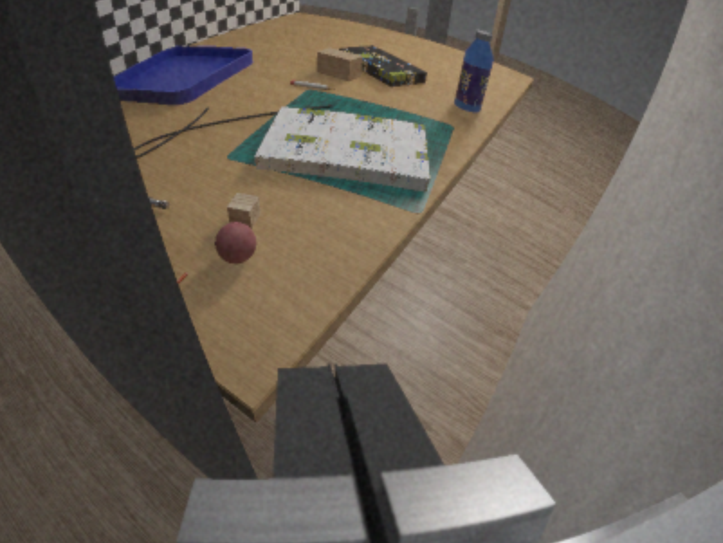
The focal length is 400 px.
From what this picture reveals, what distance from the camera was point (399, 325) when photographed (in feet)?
4.59

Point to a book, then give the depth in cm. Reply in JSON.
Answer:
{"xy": [347, 148], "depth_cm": 53.2}

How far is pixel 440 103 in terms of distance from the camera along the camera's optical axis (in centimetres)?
73.6

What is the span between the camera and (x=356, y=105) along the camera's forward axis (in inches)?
26.77

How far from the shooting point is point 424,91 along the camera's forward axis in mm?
771

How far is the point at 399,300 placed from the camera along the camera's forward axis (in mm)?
1473

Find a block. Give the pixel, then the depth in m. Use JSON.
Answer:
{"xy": [339, 64], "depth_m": 0.742}

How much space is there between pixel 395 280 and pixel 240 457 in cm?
126.7

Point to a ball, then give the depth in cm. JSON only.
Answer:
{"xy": [235, 242], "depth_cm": 37.0}

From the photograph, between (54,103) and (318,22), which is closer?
(54,103)

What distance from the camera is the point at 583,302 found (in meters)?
0.80

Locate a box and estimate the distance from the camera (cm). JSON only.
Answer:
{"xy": [388, 67], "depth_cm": 77.1}

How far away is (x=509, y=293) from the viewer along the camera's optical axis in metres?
1.58

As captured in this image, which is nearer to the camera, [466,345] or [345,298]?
[345,298]

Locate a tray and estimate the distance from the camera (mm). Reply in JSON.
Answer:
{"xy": [181, 74], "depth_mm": 748}

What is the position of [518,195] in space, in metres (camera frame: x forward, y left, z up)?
(2.068, -0.866, 0.424)

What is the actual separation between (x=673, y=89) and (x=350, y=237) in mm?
834

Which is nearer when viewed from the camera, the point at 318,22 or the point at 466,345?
the point at 318,22

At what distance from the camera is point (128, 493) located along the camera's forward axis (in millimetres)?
871

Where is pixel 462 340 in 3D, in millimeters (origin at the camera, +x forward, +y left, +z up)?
(1393, -367, -237)

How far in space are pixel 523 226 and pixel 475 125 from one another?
4.403 ft

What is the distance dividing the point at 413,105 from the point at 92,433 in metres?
1.26

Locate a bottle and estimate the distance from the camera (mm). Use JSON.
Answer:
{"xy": [475, 73], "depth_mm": 671}
